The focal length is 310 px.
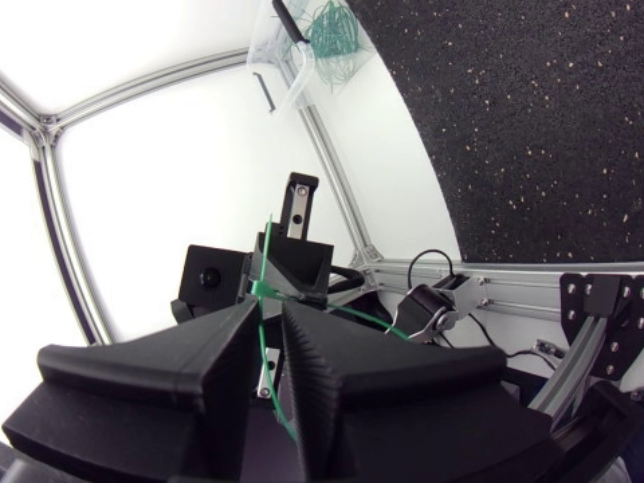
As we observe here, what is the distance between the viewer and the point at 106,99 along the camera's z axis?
608 millimetres

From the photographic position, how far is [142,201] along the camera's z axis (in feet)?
2.236

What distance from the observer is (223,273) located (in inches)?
8.23

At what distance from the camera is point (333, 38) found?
50.1cm

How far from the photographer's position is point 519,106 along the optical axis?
30.8 cm

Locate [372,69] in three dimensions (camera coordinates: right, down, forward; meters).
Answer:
(0.113, -0.344, 0.542)

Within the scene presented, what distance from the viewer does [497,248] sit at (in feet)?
1.461

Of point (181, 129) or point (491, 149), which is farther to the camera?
point (181, 129)

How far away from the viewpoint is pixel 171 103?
0.708m

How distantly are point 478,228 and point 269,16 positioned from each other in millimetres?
549

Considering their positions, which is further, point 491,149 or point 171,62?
point 171,62

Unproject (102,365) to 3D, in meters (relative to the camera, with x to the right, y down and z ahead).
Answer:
(-0.031, 0.019, 0.033)

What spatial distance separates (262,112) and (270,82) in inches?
4.20

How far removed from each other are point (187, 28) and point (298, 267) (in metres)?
0.714

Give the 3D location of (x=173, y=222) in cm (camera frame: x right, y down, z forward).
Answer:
(-37.5, -4.8, 71.1)

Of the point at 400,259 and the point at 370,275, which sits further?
the point at 370,275

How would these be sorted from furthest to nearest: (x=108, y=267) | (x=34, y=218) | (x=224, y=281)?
(x=108, y=267) → (x=34, y=218) → (x=224, y=281)

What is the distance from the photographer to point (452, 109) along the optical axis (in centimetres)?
41.3

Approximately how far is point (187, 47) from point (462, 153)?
27.91 inches

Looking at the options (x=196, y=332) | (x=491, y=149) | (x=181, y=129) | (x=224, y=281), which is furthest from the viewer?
(x=181, y=129)

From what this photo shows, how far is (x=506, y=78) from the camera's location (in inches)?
11.96

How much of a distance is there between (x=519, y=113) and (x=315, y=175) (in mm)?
610

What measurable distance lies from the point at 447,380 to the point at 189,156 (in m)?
0.814
